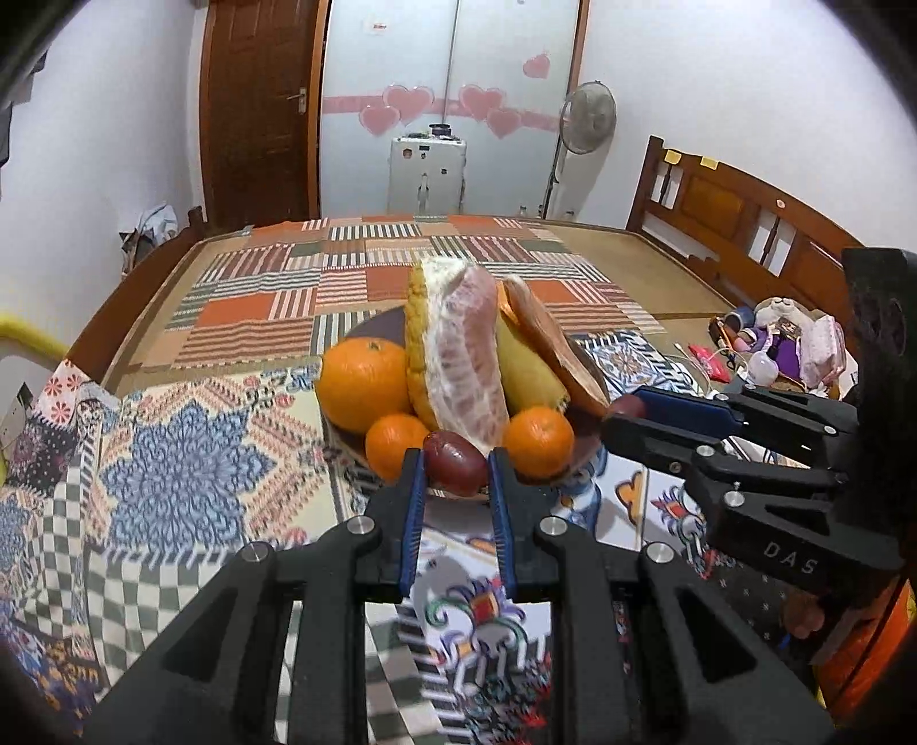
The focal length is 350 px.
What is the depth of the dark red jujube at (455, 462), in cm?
12.4
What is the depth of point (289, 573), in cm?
6.2
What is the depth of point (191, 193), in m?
1.784
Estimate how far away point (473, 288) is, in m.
0.188
